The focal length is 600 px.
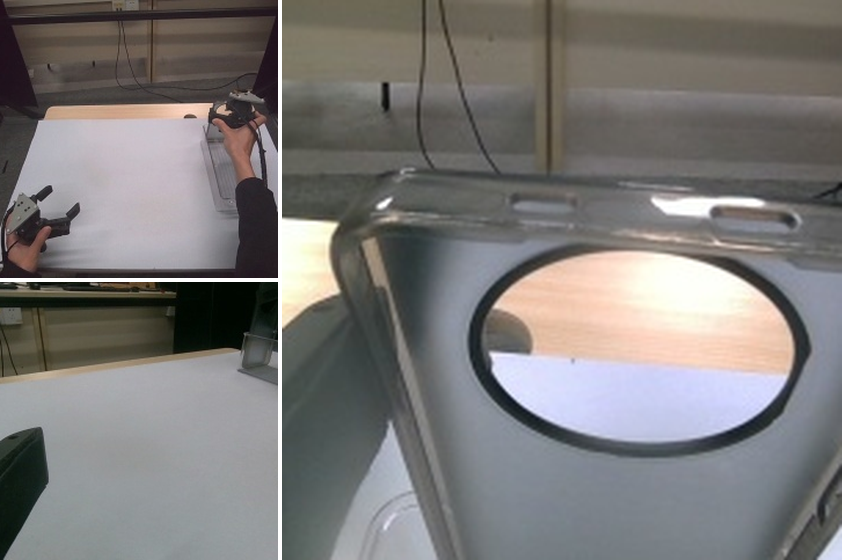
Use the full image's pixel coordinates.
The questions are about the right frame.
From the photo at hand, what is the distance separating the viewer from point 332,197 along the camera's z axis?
4.956ft

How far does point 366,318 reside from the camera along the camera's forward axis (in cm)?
7.0

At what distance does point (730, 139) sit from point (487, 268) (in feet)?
5.638

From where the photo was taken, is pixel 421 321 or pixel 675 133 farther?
pixel 675 133

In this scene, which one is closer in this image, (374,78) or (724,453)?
(724,453)

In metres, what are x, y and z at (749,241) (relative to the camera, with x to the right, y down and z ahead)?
(0.018, -0.004, 0.058)

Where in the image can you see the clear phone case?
(641, 365)

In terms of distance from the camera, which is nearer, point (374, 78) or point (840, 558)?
point (840, 558)

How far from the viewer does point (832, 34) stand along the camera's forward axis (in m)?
1.248

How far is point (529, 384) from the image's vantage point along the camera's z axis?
25.4 centimetres

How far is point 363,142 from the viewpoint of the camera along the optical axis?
167.7 centimetres

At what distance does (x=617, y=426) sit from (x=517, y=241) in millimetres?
191

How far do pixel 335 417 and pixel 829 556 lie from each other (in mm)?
191

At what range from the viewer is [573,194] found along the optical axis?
6.1 centimetres

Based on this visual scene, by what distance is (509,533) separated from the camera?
0.123m

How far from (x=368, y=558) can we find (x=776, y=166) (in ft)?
5.117

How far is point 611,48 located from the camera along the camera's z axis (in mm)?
1303

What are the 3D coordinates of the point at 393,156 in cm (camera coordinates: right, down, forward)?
(-45.4, -33.6, 163.1)
